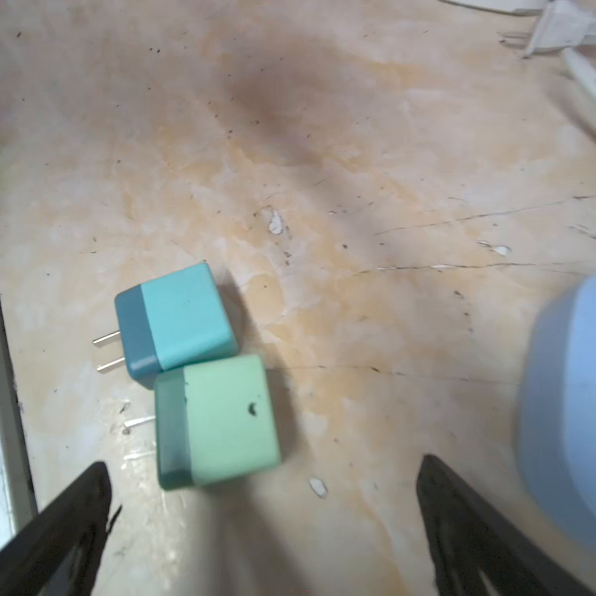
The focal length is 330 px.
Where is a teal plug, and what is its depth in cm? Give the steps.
Pixel: (172, 332)
Edge pixels: (140, 284), (171, 369)
Apparent size = √((171 − 140)² + (369 − 284)²) = 90 px
Real size ≈ 4.0 cm
Depth = focal length × real size / apparent size = 330 × 4.0 / 90 = 14.7 cm
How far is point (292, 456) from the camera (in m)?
0.142
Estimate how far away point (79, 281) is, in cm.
19.1
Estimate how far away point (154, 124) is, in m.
0.244
